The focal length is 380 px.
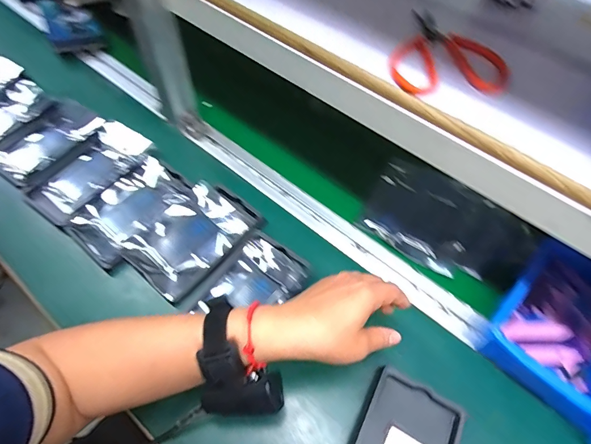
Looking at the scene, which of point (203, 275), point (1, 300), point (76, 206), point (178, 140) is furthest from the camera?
point (1, 300)

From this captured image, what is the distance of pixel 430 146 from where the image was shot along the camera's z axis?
54.1cm

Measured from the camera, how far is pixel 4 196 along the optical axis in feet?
1.700

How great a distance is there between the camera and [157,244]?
48.6cm

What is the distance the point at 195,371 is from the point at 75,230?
0.289 metres

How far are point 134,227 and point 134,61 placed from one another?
1.522 ft

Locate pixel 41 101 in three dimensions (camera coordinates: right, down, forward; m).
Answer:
(-0.406, -0.192, 0.605)

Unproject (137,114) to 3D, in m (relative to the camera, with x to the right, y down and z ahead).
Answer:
(-0.285, -0.193, 0.684)

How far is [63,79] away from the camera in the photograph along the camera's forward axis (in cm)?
66.6

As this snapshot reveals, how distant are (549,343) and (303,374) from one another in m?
0.277

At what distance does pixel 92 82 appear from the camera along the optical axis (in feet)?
2.233

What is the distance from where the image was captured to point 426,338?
45.0 centimetres

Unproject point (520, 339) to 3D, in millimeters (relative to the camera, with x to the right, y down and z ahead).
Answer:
(256, 134, 431)

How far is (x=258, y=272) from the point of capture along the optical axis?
1.539 ft

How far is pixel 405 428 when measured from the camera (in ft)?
1.240

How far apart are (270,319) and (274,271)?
160 mm

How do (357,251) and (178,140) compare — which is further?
(178,140)

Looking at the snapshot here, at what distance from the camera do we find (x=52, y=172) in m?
0.541

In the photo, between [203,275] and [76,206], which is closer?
[203,275]

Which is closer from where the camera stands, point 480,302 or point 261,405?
point 261,405

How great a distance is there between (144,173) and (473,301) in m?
0.471

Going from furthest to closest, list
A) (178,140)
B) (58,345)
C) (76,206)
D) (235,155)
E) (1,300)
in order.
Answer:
(1,300) > (178,140) > (235,155) > (76,206) > (58,345)

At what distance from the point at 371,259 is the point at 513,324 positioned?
0.177 metres
